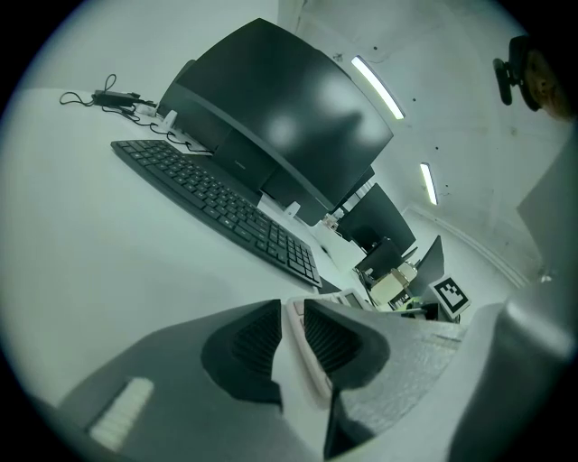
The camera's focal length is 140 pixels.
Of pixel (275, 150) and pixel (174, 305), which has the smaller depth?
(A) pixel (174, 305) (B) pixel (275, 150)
A
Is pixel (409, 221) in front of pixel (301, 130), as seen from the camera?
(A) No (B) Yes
A
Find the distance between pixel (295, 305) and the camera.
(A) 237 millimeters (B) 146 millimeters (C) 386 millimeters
B
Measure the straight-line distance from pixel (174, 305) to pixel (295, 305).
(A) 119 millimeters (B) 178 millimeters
A
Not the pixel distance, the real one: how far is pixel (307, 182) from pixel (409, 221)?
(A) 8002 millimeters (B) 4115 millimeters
B
